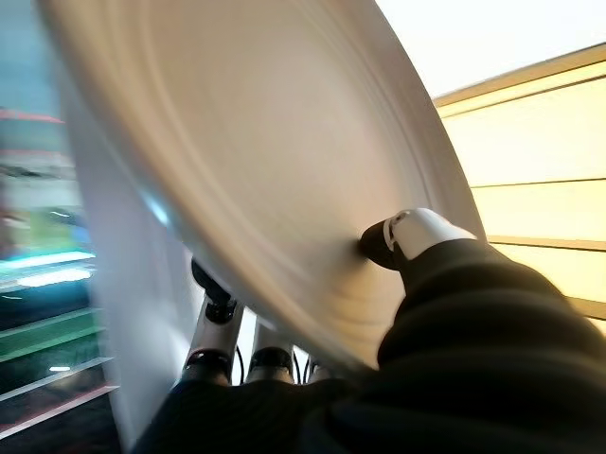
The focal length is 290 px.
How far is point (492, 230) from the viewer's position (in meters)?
0.816

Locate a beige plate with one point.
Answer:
(276,161)
